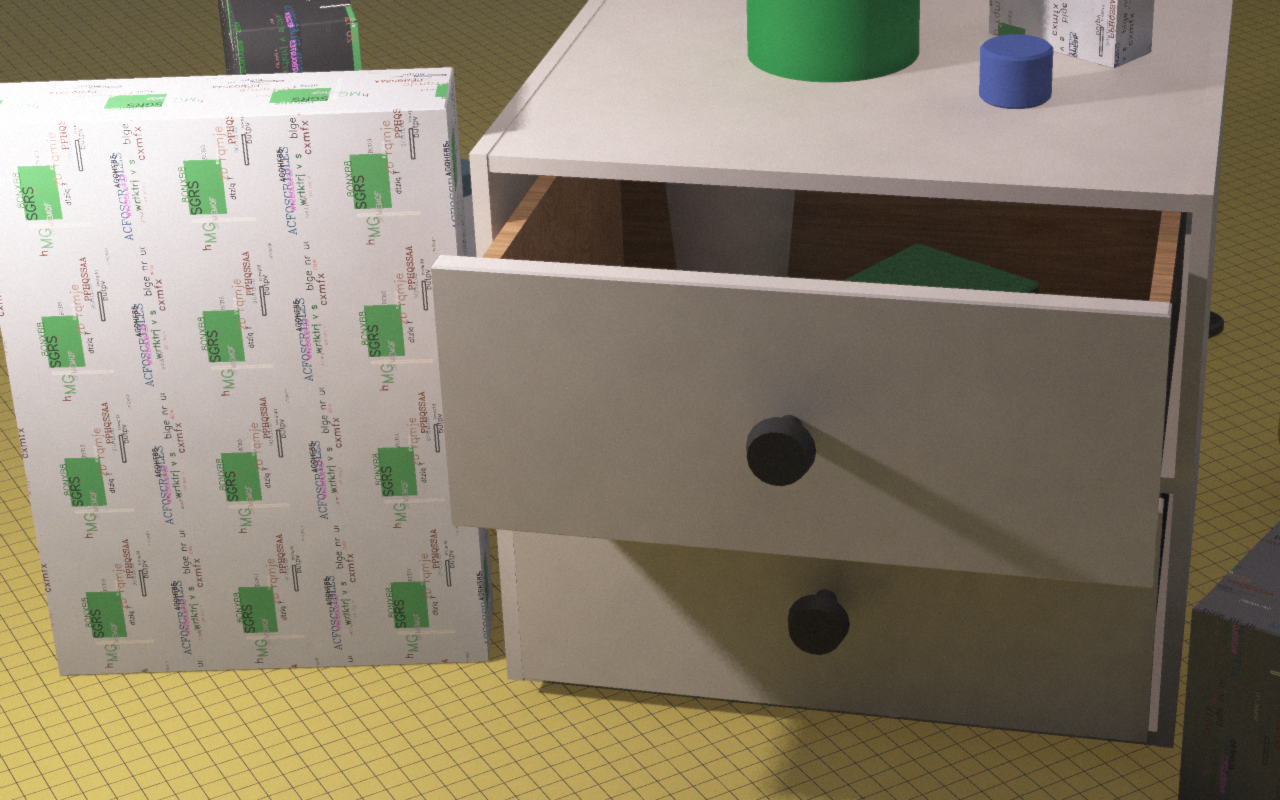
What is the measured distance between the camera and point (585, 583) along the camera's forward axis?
3.828 feet

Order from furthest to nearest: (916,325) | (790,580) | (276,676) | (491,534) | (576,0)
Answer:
(576,0)
(491,534)
(276,676)
(790,580)
(916,325)

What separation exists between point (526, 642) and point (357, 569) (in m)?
0.089

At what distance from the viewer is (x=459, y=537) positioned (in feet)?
3.930

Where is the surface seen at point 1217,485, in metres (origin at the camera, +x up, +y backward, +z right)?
(-0.046, -1.357, 0.309)

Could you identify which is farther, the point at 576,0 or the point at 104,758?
the point at 576,0

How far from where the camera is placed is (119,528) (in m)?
1.195

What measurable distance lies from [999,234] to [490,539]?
1.026 feet

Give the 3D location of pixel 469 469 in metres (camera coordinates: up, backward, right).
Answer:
(-0.029, -1.054, -0.071)

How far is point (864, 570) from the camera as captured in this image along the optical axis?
1.129m

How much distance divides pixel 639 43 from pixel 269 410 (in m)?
0.248

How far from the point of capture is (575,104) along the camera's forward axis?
1.142 meters

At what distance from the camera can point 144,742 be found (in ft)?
3.875

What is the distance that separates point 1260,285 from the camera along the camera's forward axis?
1.576 m

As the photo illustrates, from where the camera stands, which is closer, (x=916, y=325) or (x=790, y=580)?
(x=916, y=325)

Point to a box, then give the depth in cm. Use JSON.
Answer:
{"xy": [238, 368], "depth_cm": 115.7}

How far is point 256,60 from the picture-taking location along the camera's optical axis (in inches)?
45.43

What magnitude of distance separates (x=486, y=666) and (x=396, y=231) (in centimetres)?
23.0
